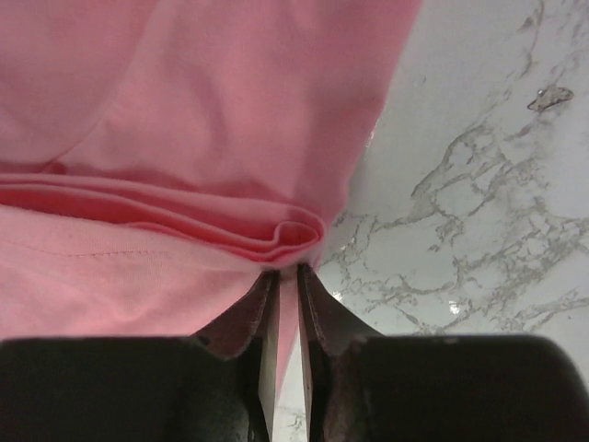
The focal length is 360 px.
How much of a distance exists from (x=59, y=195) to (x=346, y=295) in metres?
0.122

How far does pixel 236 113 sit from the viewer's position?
120mm

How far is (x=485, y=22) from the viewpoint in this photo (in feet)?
0.351

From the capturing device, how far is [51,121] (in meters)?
0.124

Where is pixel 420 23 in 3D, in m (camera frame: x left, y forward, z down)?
(-0.039, 0.108, -0.060)

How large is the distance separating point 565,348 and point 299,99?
0.102m

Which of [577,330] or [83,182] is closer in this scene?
[83,182]

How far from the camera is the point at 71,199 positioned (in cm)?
13.4

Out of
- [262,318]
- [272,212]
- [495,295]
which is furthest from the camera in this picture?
[495,295]

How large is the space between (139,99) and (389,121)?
8.4cm

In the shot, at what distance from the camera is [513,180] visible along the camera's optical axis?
131mm

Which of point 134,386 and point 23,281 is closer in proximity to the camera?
point 134,386

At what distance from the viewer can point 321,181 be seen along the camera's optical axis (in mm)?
132

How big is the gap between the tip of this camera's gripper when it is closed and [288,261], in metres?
0.008

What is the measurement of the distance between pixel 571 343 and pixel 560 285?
37 mm

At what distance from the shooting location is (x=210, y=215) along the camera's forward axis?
137 millimetres

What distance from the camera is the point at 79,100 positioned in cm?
12.0

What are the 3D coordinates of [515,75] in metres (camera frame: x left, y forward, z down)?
(-0.071, 0.114, -0.047)

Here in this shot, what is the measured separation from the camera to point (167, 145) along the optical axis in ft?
0.412

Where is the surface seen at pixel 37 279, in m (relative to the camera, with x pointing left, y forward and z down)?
(0.107, 0.150, 0.024)

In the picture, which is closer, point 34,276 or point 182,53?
point 182,53

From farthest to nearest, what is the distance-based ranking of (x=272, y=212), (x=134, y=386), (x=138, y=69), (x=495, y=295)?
(x=495, y=295) → (x=272, y=212) → (x=138, y=69) → (x=134, y=386)

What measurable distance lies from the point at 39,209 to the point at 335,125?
0.117 metres

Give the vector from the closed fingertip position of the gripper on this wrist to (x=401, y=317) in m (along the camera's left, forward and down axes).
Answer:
(-0.052, 0.016, 0.023)

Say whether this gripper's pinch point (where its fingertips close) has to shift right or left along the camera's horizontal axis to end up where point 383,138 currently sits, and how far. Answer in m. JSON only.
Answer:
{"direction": "right", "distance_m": 0.034}

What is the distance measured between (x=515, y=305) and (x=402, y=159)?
89 millimetres

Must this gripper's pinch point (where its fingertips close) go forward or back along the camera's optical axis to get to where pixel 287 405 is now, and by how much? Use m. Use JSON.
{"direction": "forward", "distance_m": 0.051}
